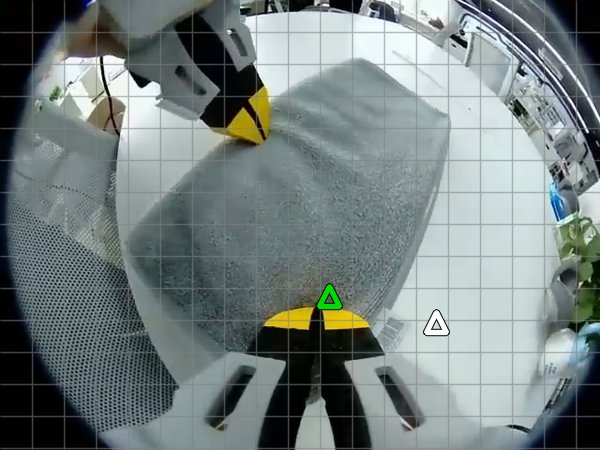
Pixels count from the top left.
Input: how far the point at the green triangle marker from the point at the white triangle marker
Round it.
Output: I get 10 cm.
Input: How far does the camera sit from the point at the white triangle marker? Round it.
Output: Approximately 12 cm.
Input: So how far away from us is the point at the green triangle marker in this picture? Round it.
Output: Close to 12 cm.
